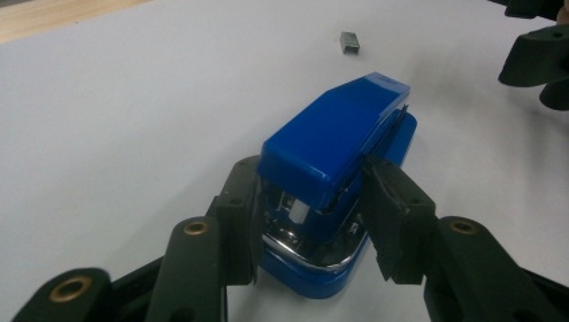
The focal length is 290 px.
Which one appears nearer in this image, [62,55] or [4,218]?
[4,218]

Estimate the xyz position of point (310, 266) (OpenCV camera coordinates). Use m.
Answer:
(0.008, 0.033, 0.093)

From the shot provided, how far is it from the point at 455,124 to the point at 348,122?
0.484ft

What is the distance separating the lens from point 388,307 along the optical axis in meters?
0.120

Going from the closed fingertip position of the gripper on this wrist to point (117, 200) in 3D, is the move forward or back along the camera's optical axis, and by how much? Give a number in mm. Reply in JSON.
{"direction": "forward", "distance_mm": 21}

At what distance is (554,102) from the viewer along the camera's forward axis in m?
0.203

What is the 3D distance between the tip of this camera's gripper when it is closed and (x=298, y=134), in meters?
0.030

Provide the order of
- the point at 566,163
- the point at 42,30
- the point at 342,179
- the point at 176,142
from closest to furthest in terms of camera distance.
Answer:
the point at 342,179, the point at 176,142, the point at 566,163, the point at 42,30

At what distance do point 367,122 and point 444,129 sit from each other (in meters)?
0.130

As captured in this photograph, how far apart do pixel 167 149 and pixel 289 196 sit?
9.4 cm

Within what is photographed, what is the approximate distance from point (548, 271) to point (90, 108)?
0.845 ft

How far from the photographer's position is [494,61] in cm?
27.7

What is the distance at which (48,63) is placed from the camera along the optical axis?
7.45 inches

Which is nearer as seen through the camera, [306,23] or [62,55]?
[62,55]

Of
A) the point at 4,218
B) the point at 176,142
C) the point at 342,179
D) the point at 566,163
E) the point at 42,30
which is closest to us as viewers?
the point at 342,179

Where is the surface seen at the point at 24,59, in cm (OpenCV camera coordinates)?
(-16.9, -6.6, 18.8)

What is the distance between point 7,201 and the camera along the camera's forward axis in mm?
127

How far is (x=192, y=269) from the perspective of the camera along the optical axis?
0.054 meters

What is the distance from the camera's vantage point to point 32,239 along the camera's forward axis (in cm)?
11.9

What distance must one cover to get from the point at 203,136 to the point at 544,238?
0.192m

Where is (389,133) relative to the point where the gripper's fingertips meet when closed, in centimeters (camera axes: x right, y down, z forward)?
(4.8, -2.3, 4.5)

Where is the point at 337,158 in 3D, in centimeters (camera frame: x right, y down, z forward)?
(1.5, -0.1, 8.3)

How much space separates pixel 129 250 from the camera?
0.121 meters

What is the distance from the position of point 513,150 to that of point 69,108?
282 mm

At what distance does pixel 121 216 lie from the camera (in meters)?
0.130

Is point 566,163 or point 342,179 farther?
point 566,163

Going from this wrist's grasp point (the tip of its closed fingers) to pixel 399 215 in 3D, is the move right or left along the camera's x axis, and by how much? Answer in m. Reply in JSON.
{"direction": "right", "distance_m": 0.017}
